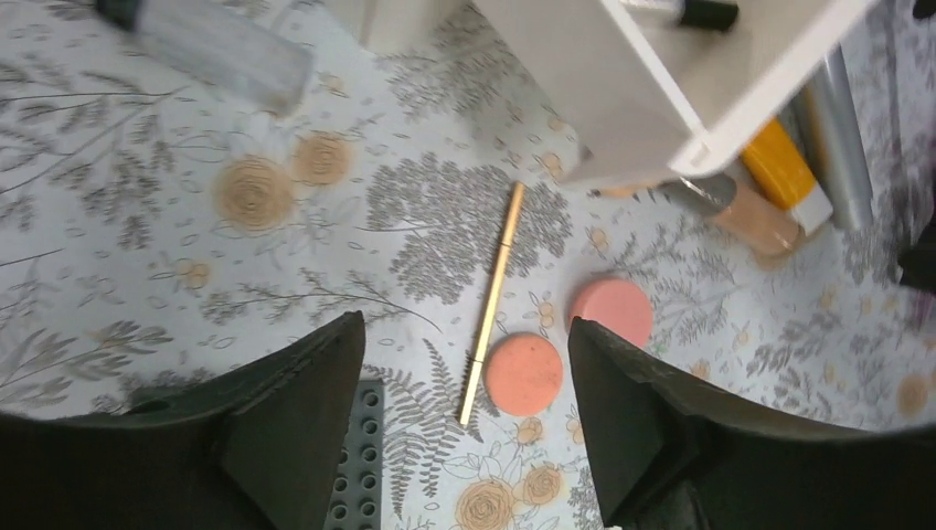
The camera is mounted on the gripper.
After a horizontal mirror of the image, is the grey studded baseplate @ (355, 494) found to the right or left of the matte salmon-pink round disc @ (524, 363)? Right.
If this picture were rotated 90 degrees counterclockwise, which of the grey studded baseplate @ (355, 494) or the matte salmon-pink round disc @ (524, 363) would be further left? The matte salmon-pink round disc.
To bring the matte salmon-pink round disc @ (524, 363) into the middle of the view after focusing on the grey studded baseplate @ (355, 494), should I tell the operator to pan left or right? Right.
